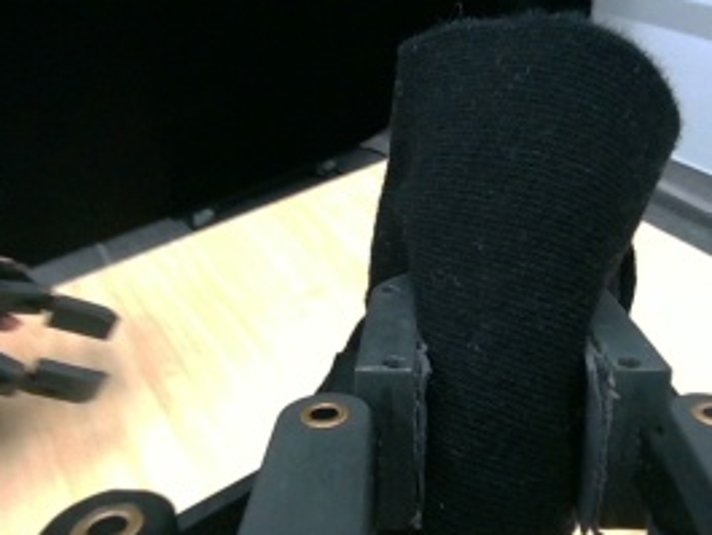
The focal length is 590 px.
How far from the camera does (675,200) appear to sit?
1495 millimetres

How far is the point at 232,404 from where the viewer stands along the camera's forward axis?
1.314 feet

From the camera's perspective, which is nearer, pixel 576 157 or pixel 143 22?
pixel 576 157

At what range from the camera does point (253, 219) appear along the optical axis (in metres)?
0.58

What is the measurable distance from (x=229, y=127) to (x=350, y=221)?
0.37 metres

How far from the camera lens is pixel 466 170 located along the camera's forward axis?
7.8 centimetres

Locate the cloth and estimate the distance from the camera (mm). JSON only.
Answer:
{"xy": [525, 232], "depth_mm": 76}

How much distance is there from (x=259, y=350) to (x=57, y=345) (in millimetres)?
160

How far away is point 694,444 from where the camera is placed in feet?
0.19

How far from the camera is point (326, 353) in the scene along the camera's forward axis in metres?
0.42

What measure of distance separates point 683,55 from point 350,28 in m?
0.98

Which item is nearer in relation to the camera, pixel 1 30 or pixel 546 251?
pixel 546 251

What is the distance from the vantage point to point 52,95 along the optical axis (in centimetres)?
70.6

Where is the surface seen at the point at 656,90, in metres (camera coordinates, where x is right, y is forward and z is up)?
(0.040, 0.074, 0.024)

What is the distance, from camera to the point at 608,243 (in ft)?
0.25

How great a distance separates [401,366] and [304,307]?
0.40 metres

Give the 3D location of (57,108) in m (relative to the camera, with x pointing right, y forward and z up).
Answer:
(-0.334, 0.716, 0.179)

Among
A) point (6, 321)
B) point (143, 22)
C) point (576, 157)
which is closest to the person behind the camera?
point (576, 157)
